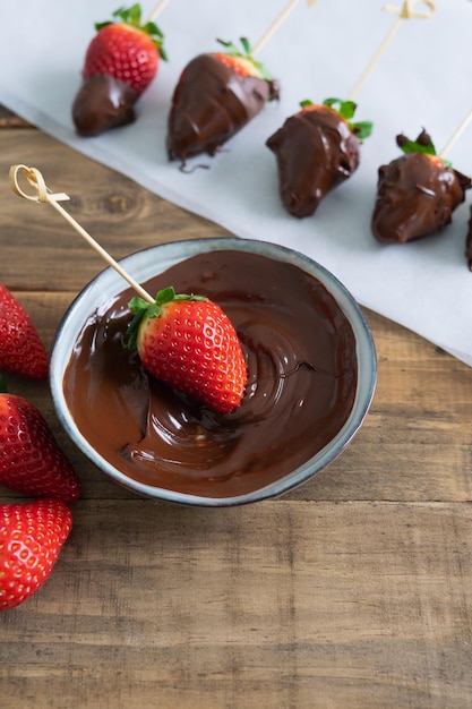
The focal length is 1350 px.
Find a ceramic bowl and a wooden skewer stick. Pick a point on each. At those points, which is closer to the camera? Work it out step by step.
Ceramic bowl: pixel (168, 261), depth ≈ 57.1 cm
Wooden skewer stick: pixel (54, 203), depth ≈ 50.0 cm
Depths: 50.0 < 57.1
Closer: wooden skewer stick
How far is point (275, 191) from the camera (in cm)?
63.7
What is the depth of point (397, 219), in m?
0.60
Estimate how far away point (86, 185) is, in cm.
64.4
